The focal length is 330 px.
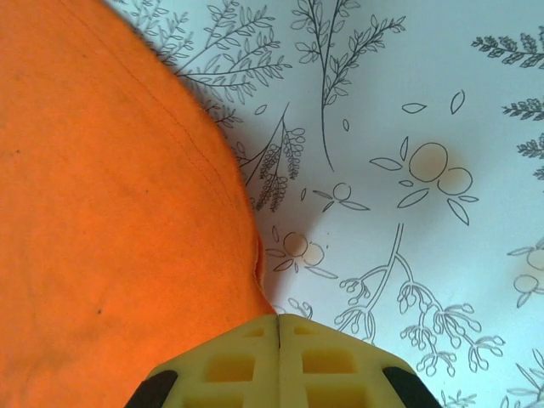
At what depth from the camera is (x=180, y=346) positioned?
174 mm

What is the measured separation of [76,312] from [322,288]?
16.6 cm

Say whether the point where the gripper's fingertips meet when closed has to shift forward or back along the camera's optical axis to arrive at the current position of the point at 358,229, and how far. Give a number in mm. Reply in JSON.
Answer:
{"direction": "forward", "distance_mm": 28}

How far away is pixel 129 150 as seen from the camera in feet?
0.52

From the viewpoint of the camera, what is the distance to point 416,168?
108 millimetres

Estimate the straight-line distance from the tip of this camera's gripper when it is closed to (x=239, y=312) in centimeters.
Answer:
6.2

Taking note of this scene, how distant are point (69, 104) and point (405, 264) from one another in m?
0.18

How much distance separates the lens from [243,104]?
13.0 cm

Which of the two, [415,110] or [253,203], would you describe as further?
[253,203]

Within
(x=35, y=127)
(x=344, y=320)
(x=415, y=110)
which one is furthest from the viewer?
(x=35, y=127)

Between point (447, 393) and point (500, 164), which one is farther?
point (447, 393)

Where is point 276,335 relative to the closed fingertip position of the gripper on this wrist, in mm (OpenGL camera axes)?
(-1, 5, 17)

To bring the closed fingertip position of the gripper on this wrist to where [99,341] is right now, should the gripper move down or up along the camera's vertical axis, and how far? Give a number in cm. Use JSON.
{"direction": "down", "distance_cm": 4.9}

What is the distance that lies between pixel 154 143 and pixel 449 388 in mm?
154

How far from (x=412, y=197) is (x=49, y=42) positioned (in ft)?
0.61

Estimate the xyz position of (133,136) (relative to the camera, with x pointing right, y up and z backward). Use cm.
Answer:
(-6.6, 3.1, -15.4)

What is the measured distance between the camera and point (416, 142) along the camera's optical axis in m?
0.11

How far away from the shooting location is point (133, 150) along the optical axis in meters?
0.16

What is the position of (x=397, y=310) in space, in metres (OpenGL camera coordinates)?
(0.045, -0.039, -0.121)

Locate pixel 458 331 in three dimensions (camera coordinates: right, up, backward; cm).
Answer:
(6.3, -4.4, -11.3)

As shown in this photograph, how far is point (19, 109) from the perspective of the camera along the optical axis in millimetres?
188

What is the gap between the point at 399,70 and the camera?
0.340 ft

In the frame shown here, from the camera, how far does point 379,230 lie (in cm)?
11.8

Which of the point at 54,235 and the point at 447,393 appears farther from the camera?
the point at 54,235

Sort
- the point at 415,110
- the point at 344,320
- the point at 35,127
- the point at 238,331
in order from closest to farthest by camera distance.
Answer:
the point at 238,331 < the point at 415,110 < the point at 344,320 < the point at 35,127
